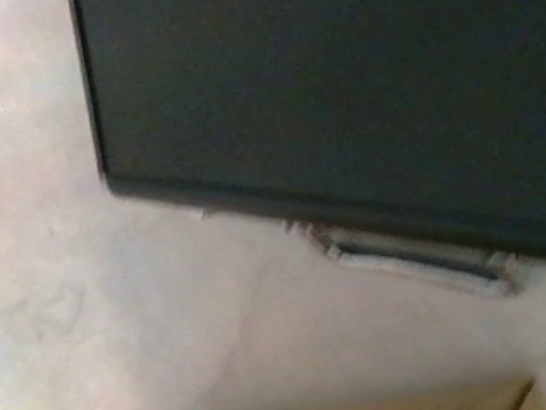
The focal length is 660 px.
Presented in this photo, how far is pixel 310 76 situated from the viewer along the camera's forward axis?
22.8 cm

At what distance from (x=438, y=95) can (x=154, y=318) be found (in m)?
0.30

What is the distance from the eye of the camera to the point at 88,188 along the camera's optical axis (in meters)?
0.46

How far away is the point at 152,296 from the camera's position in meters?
0.44

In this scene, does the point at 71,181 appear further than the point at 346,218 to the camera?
Yes

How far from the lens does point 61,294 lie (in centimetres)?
52.6

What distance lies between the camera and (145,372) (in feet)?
1.56

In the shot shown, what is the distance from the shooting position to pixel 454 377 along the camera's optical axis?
0.30 metres

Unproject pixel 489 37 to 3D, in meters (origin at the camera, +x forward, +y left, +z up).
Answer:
(0.184, -0.060, 0.046)

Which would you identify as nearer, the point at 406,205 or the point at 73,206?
the point at 406,205

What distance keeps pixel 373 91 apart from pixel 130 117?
5.07 inches

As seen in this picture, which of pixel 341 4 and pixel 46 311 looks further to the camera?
pixel 46 311

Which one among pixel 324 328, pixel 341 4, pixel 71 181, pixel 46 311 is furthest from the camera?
pixel 46 311

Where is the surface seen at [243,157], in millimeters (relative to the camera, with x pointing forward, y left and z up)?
(260, 11, 18)

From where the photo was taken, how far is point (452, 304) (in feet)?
0.96

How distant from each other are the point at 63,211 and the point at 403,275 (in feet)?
0.93

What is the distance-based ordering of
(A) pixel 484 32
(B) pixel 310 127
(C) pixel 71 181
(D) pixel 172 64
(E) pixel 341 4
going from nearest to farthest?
(A) pixel 484 32 < (E) pixel 341 4 < (B) pixel 310 127 < (D) pixel 172 64 < (C) pixel 71 181

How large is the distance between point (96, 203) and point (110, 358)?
0.12 meters

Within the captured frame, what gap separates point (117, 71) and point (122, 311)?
0.23 meters

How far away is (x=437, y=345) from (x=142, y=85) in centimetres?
17.6

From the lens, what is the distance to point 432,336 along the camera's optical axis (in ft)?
0.99

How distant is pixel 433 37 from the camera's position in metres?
0.20

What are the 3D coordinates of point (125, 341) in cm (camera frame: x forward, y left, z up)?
(48.3, 10.7, -10.0)
